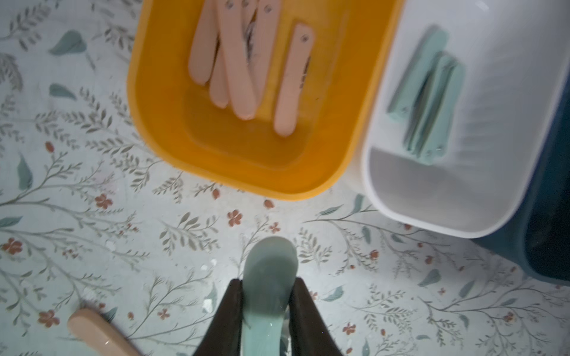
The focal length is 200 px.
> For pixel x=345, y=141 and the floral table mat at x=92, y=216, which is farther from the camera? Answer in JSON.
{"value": "floral table mat at x=92, y=216"}
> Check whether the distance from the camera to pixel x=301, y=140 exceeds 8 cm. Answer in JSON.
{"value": true}
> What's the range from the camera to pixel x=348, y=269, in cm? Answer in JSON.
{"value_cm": 22.9}
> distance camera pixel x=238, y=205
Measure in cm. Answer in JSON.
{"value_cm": 20.7}
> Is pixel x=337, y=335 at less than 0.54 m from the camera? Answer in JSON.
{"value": true}
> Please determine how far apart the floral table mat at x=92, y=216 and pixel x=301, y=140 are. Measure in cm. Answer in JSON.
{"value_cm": 21.7}
